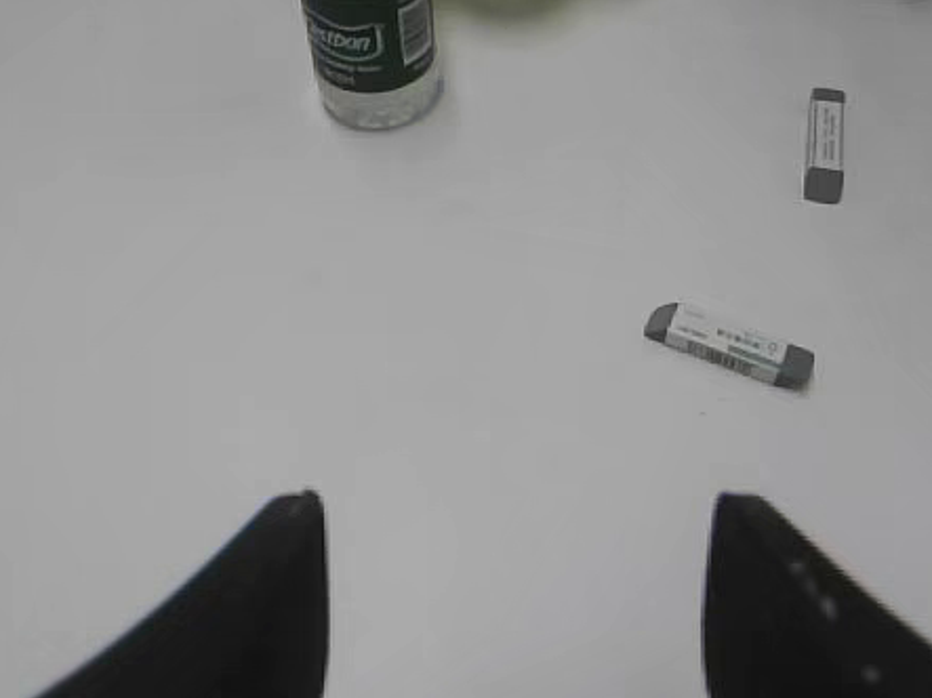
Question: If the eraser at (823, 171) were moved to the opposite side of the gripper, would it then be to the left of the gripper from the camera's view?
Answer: Yes

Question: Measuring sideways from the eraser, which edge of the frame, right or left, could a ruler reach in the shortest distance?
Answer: Right

